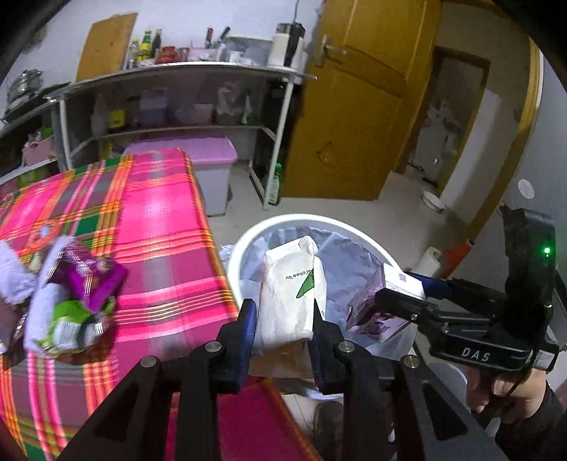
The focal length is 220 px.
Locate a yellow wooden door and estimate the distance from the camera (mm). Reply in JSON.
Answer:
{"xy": [354, 106], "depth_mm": 974}

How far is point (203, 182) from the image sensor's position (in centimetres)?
85.9

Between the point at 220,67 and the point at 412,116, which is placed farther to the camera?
the point at 412,116

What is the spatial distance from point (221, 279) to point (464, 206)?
8.745 ft

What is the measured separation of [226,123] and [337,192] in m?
0.820

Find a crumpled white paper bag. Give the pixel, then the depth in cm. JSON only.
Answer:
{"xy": [289, 294], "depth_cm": 11.0}

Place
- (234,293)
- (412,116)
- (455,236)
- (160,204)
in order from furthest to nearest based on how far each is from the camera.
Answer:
(455,236) > (412,116) > (160,204) > (234,293)

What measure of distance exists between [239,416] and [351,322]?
155 millimetres

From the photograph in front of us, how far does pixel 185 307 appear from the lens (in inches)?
6.05

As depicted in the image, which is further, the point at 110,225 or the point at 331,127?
the point at 331,127

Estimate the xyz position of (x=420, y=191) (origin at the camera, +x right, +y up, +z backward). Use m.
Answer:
(1.706, 0.695, -2.203)

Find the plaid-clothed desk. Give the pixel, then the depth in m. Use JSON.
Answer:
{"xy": [156, 220], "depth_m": 0.216}

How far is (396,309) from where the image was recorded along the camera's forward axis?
5.83 inches

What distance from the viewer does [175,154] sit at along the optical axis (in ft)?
1.148

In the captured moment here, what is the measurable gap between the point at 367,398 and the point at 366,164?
4.873ft

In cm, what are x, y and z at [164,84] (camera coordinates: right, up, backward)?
(-61.0, 85.8, -77.4)

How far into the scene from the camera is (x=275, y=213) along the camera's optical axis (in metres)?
1.157

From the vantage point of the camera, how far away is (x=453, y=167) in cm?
168.0

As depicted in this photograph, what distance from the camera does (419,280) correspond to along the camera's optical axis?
18.9 cm

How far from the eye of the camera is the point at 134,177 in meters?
0.272
